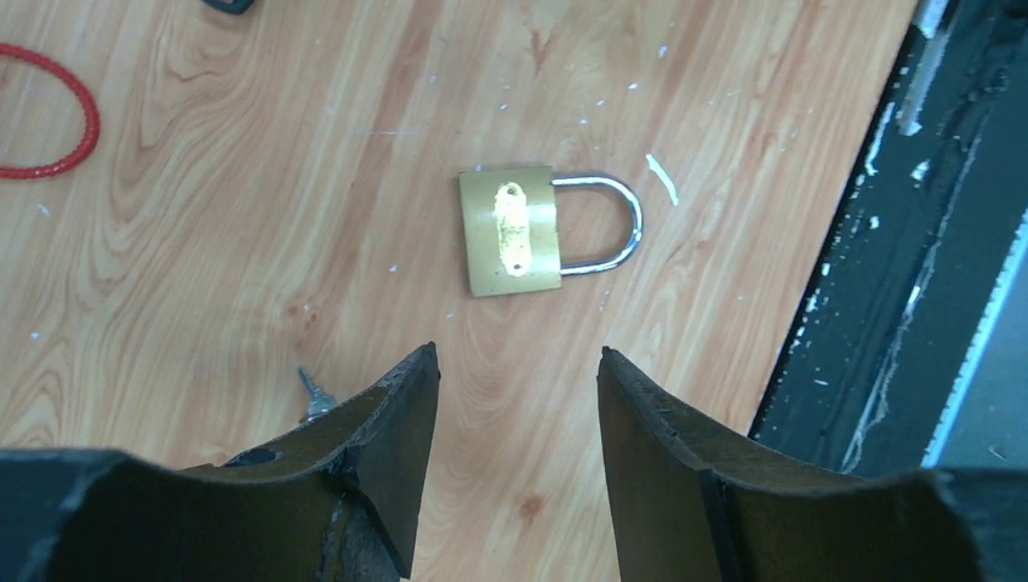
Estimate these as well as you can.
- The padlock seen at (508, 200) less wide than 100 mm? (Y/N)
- Y
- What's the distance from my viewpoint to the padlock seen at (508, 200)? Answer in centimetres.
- Approx. 27.7 cm
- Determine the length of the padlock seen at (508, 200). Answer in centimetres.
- Approx. 10.0 cm
